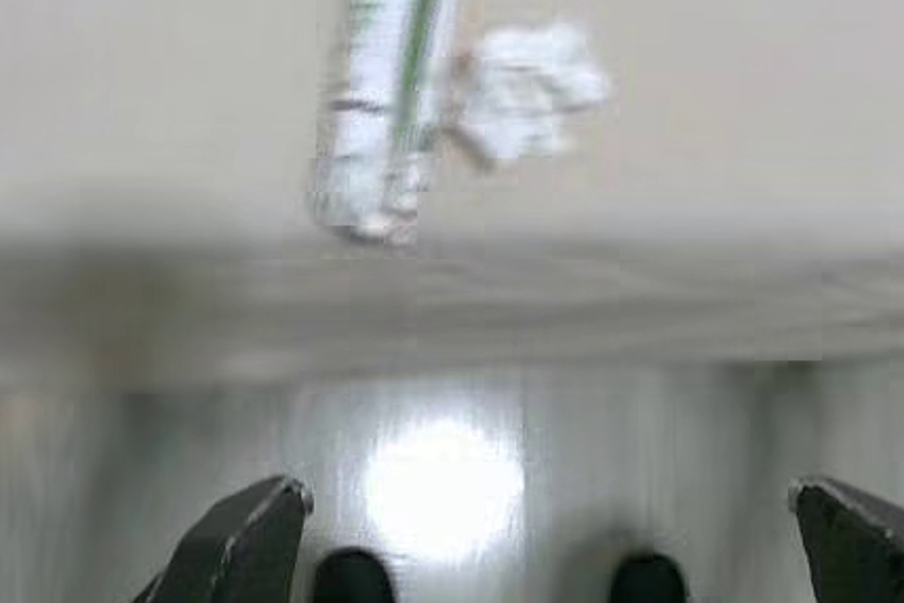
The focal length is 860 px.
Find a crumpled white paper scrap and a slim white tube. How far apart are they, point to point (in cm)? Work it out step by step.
Crumpled white paper scrap: pixel (527, 85), depth ≈ 27.5 cm
Slim white tube: pixel (390, 55), depth ≈ 27.1 cm
Difference in the image plane ≈ 4.4 cm
Depth difference = 27.5 - 27.1 = 0.4 cm
Straight-line distance = √(difference in the image plane² + depth difference²) = √(4.4² + 0.4²) = 4.4 cm
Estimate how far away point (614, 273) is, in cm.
32.8
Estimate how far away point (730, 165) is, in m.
0.30
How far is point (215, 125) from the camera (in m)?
0.26
